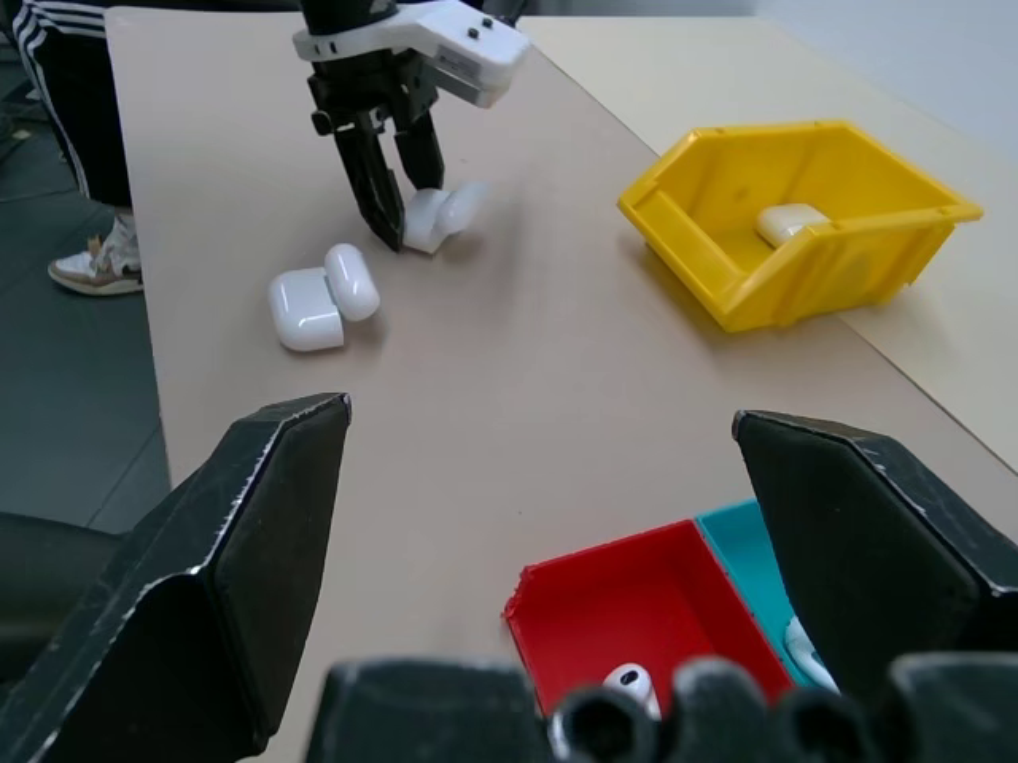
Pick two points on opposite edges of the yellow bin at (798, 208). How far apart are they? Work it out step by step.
Physical size: about 14.9 cm
Opposite edges: (726, 127), (881, 301)
Size in pixels = sqrt((881 - 726)^2 + (301 - 127)^2) = 233 px
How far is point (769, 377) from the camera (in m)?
0.340
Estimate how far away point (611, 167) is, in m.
0.485
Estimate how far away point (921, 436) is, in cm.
32.4
